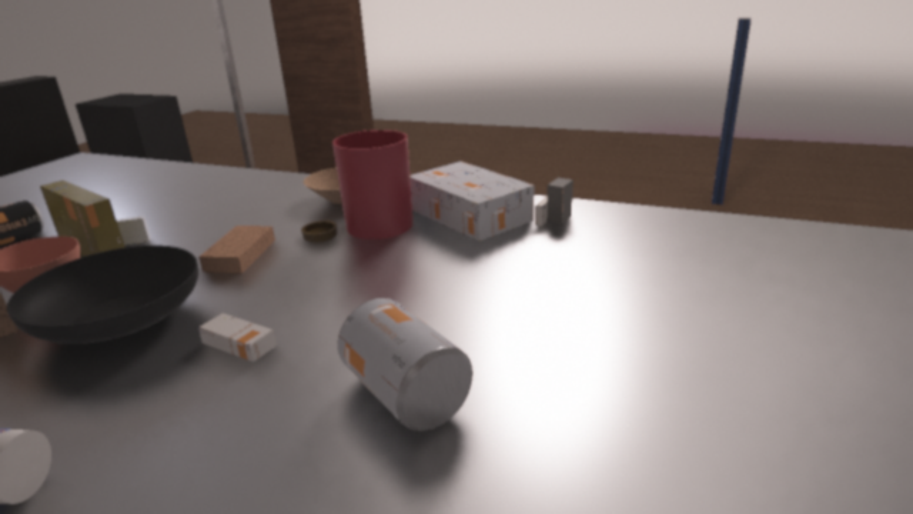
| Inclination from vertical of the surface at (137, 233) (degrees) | 0 |
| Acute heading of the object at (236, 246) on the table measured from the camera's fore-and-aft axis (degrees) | 10 |
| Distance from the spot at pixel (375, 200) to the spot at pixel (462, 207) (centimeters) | 11.9 |
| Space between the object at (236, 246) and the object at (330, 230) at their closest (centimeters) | 3.8 |
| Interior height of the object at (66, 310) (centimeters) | 4.4 |
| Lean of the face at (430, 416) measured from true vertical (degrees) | 0 |
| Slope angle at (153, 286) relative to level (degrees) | 25 |
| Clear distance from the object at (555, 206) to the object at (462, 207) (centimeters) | 1.8 |
